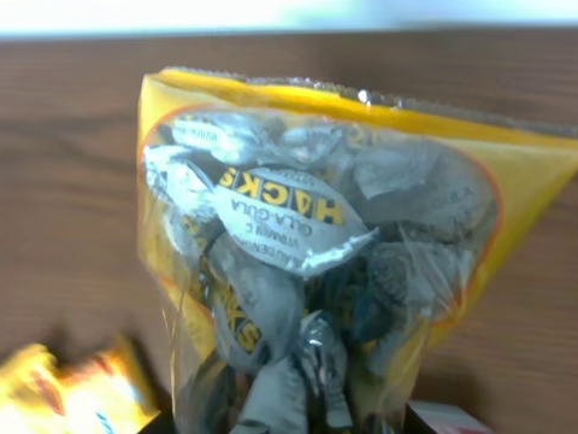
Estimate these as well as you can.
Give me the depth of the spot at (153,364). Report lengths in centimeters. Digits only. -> 28.4
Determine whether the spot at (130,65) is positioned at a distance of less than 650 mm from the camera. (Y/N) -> Y
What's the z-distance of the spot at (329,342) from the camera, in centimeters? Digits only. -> 7.0
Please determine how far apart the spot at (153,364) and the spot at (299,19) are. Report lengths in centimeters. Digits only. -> 30.1
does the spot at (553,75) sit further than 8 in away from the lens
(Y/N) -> Y
